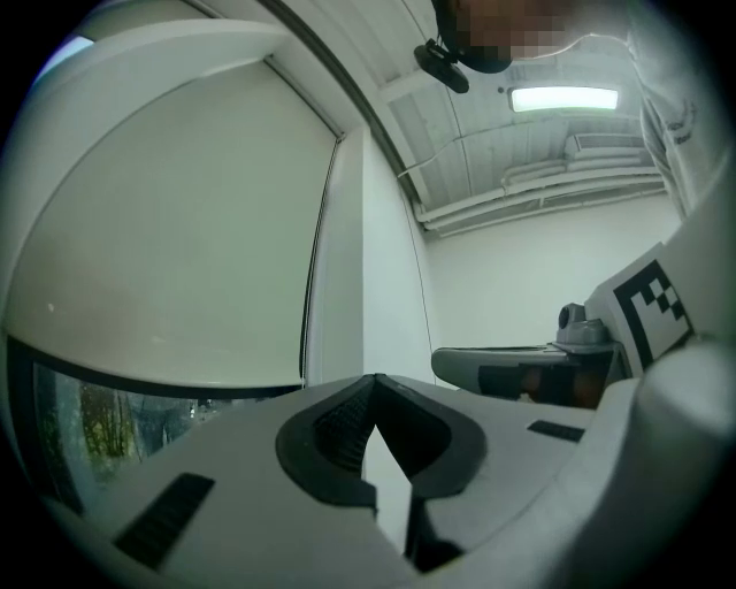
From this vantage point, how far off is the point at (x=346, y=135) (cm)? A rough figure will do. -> 97 centimetres
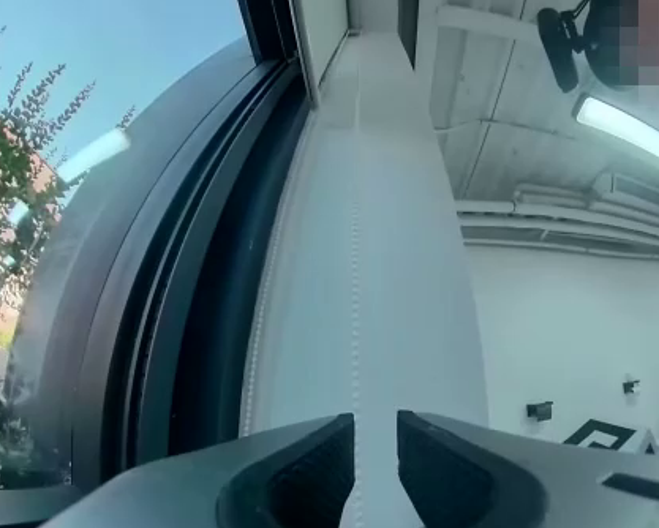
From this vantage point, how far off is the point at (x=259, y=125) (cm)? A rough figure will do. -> 34 centimetres
